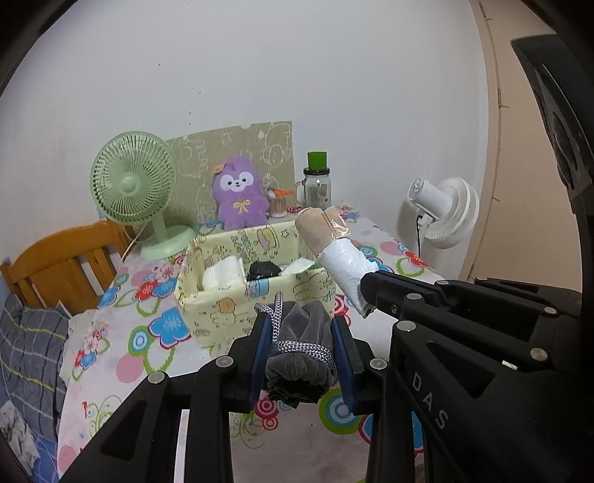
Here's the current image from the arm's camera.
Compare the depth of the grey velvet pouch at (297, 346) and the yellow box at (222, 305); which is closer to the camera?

the grey velvet pouch

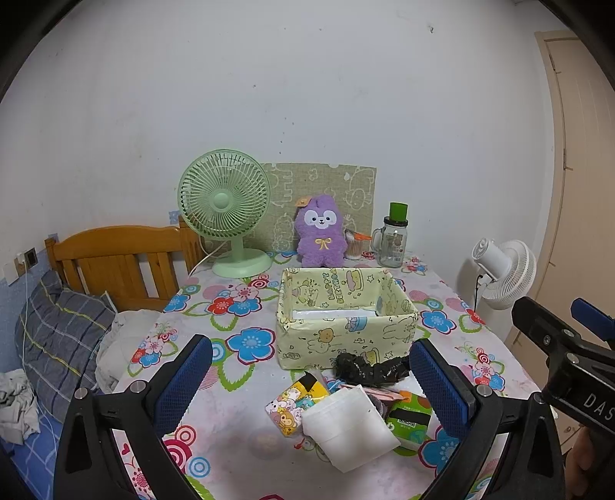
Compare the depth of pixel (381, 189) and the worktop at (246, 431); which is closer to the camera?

the worktop at (246, 431)

